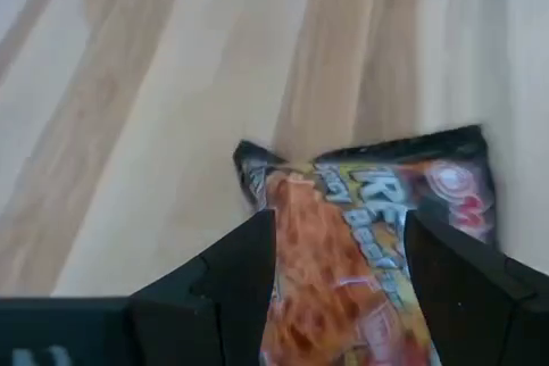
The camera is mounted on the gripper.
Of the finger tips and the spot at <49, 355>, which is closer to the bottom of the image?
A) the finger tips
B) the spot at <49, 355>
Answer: B
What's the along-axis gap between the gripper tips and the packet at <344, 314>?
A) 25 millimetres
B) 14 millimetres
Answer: A
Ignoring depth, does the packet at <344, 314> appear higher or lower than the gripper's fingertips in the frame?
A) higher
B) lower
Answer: B
